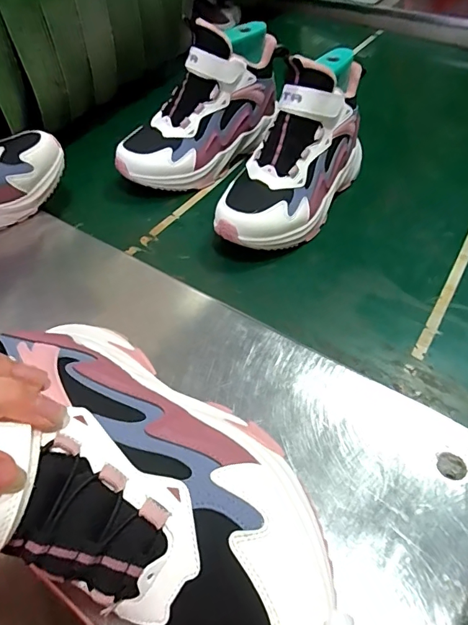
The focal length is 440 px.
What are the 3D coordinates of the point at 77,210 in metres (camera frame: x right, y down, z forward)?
(-0.192, -0.125, 0.546)

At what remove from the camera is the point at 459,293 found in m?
0.436

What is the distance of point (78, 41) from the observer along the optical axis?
0.570m

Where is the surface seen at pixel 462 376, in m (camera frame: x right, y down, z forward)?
(0.195, 0.055, 0.377)

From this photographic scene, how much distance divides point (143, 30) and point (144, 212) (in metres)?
0.295

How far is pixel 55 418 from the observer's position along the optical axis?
0.199 metres

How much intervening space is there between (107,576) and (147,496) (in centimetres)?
3.6

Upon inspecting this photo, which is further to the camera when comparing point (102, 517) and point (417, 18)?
point (417, 18)

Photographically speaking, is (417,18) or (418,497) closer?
(418,497)

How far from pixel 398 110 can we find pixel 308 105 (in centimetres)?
64.9

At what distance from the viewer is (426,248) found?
47.8cm

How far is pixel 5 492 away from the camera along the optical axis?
0.171 meters

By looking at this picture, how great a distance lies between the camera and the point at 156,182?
21.46 inches

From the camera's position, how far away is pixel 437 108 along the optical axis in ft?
3.137

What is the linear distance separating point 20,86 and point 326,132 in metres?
0.369

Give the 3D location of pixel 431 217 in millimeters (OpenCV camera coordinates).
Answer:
(226, -109, 507)

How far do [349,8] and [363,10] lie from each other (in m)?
0.030

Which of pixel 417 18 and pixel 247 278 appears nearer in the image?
pixel 247 278

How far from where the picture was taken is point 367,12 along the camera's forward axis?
2.904 feet

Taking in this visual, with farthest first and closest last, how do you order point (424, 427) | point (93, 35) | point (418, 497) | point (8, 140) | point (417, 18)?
point (417, 18) → point (93, 35) → point (8, 140) → point (424, 427) → point (418, 497)

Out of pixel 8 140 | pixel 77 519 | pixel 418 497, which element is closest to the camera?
pixel 77 519

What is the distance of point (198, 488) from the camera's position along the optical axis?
0.206 meters

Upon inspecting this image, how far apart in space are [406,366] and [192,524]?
258 mm
